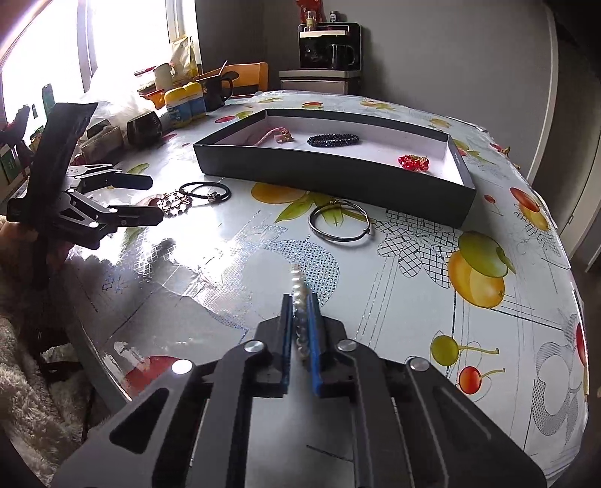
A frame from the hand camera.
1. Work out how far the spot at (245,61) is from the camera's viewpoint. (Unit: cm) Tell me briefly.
Looking through the camera, the spot at (245,61) is about 111.2 cm away.
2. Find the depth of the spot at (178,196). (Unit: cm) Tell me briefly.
The distance from the camera to the spot at (178,196) is 22.7 cm.
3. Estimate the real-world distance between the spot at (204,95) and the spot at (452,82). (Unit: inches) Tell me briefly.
The straight-line distance between the spot at (204,95) and the spot at (452,82) is 51.9 in.
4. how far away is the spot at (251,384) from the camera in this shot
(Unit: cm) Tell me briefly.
Seen from the camera, the spot at (251,384) lies at a depth of 6.1 cm.
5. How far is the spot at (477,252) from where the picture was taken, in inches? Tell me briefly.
Looking through the camera, the spot at (477,252) is about 5.8 in away.
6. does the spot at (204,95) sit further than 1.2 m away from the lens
No.
